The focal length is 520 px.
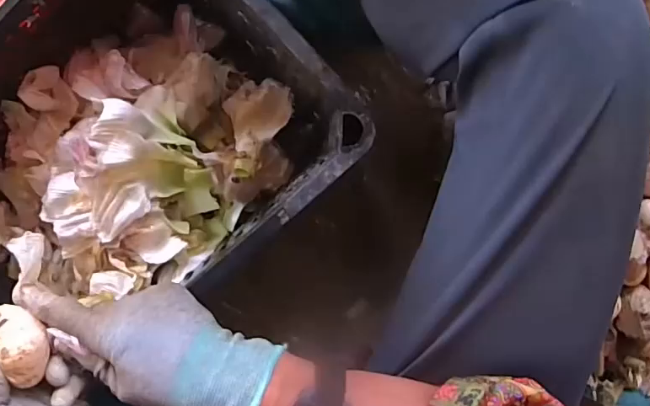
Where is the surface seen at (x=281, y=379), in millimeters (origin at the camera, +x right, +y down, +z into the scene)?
(-23, 108, 309)

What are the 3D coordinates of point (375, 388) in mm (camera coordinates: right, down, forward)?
(38, 117, 322)

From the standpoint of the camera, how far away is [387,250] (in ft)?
2.107

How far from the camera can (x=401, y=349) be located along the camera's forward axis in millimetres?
360

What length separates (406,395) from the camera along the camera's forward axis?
322 millimetres

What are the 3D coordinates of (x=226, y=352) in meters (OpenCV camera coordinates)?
(-0.059, 0.094, 0.313)

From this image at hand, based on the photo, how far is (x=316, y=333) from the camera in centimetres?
63.7

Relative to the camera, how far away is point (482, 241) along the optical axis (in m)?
0.312

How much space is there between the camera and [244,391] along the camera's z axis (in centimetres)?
29.9

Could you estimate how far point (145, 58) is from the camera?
19.98 inches

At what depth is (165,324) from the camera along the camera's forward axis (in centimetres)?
29.9

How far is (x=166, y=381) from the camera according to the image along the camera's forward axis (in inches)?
11.32
